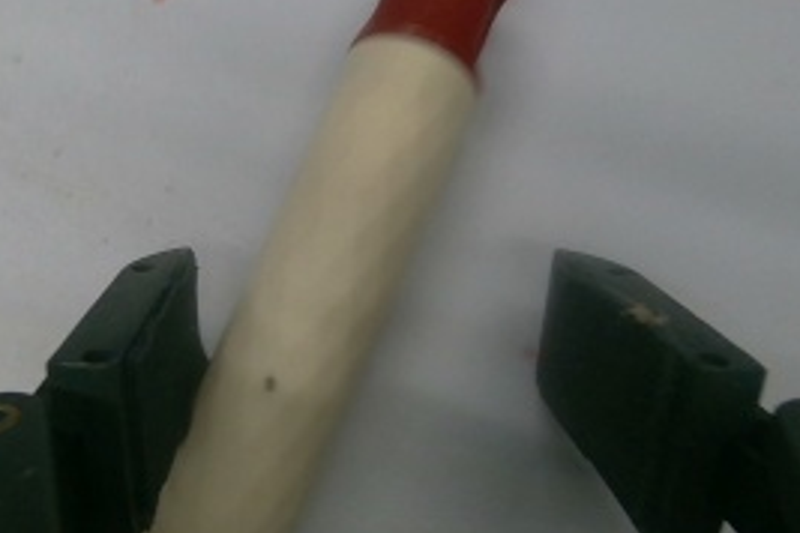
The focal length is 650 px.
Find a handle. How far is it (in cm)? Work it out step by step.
Location: (331, 294)
Edge pixels: (259, 265), (383, 318)
Size in pixels = sqrt((383 - 259)^2 + (318 - 265)^2) = 135 px
Actual size ≈ 2.2 cm
Distance from the camera = focal length * actual size / size in pixels = 650 * 2.2 / 135 = 10.6 cm
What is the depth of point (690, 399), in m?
0.07
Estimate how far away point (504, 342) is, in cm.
11.8
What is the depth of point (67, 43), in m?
0.14
